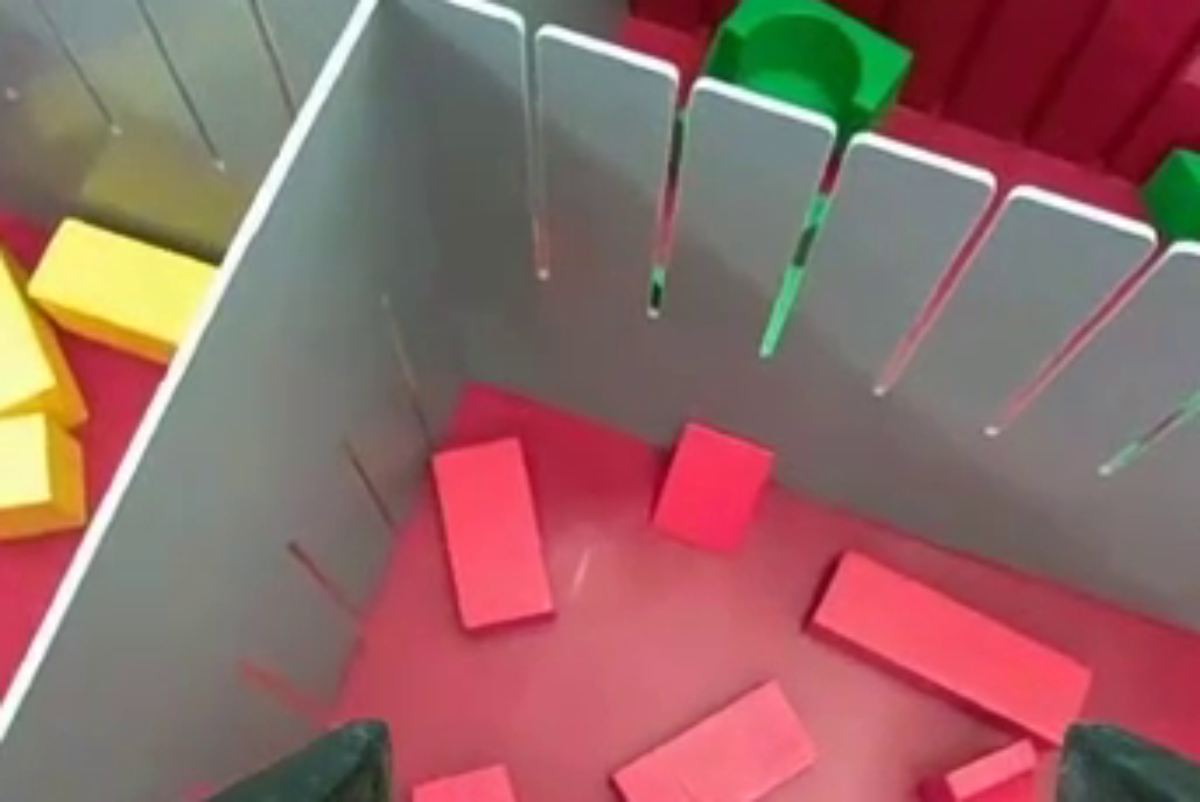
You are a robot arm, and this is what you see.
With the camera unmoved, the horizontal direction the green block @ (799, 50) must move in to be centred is left.
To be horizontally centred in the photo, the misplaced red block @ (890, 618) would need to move left.
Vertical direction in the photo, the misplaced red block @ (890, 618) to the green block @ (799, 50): up.
